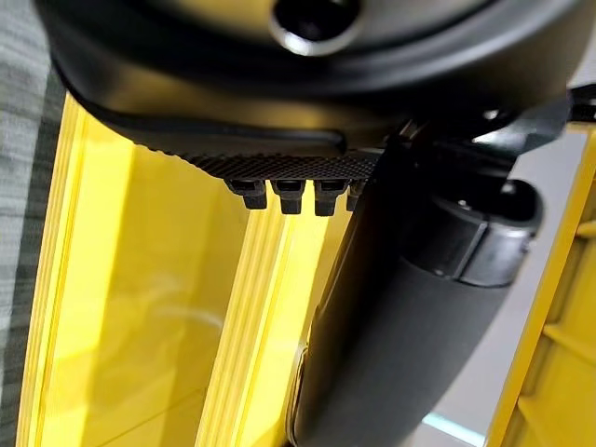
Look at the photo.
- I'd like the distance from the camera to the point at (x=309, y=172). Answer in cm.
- 10.2 cm
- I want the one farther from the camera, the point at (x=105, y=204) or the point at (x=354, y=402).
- the point at (x=105, y=204)
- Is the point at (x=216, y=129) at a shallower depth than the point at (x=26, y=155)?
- yes
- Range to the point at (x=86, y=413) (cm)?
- 56.4 cm
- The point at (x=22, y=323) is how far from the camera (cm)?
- 59.2 cm
